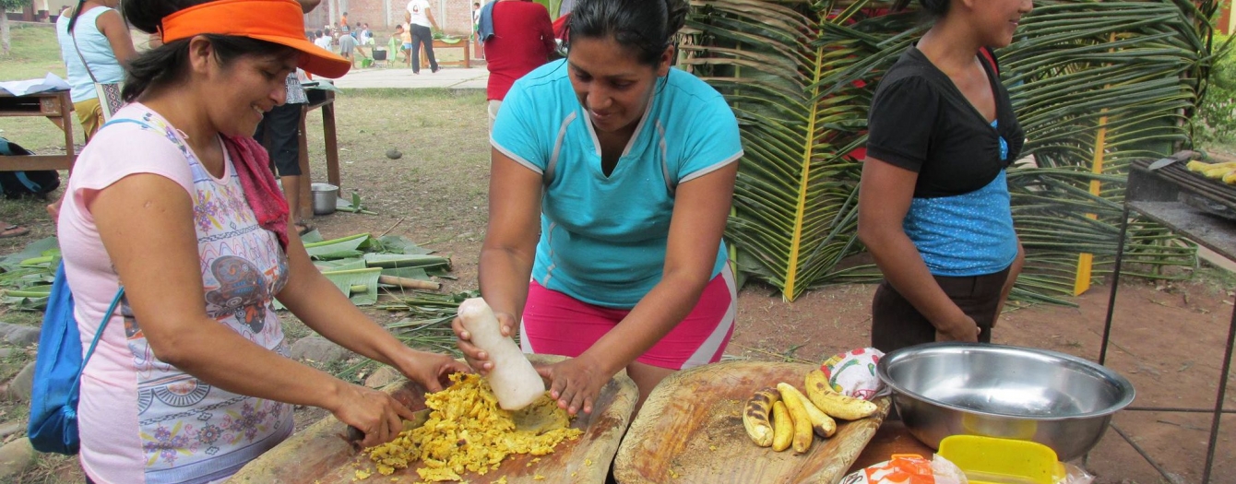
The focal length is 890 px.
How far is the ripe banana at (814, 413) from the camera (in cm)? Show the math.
Opposite edges: (776, 385), (834, 434)
True span ≈ 16.3 cm
Span in the image = √((834 - 776)² + (434 - 385)²) = 76 px
Depth = focal length · true span / span in the image = 890 · 16.3 / 76 = 190.9 cm
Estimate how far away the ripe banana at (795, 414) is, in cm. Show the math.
Opposite edges: (784, 382), (801, 453)
True span ≈ 16.1 cm
Span in the image = √((801 - 784)² + (453 - 382)²) = 73 px
Depth = focal length · true span / span in the image = 890 · 16.1 / 73 = 196.3 cm
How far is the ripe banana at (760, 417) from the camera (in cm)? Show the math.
Opposite edges: (767, 388), (759, 446)
True span ≈ 13.0 cm
Span in the image = √((767 - 759)² + (446 - 388)²) = 59 px
Depth = focal length · true span / span in the image = 890 · 13.0 / 59 = 196.1 cm
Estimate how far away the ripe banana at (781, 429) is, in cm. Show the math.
Opposite edges: (781, 400), (780, 452)
True span ≈ 11.2 cm
Span in the image = √((781 - 780)² + (452 - 400)²) = 52 px
Depth = focal length · true span / span in the image = 890 · 11.2 / 52 = 191.7 cm
